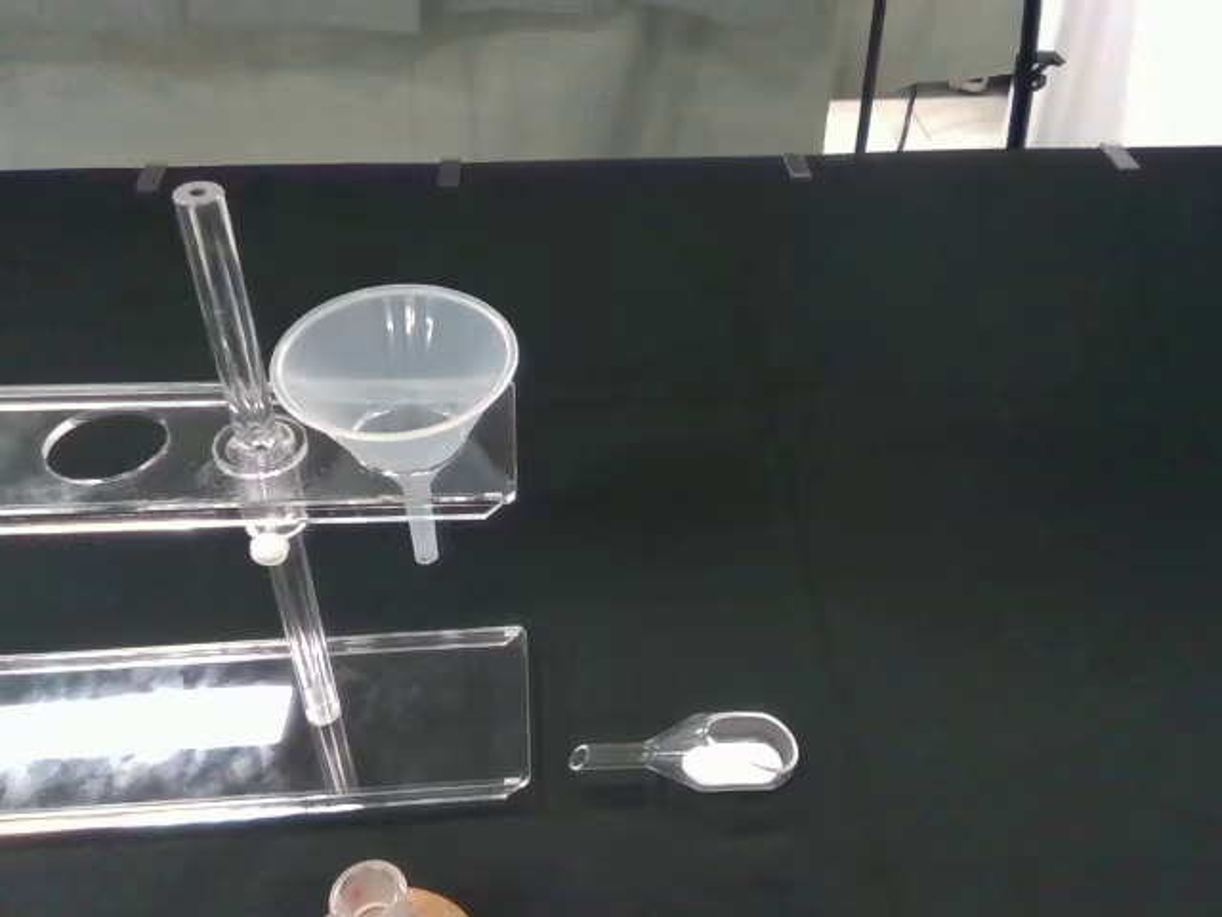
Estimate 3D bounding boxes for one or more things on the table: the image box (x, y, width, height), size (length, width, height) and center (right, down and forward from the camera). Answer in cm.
clear glass scoop: [569, 711, 229, 82]; [10.4, 3.0, 1.6]; [3.4, 13.9, 55.1] cm

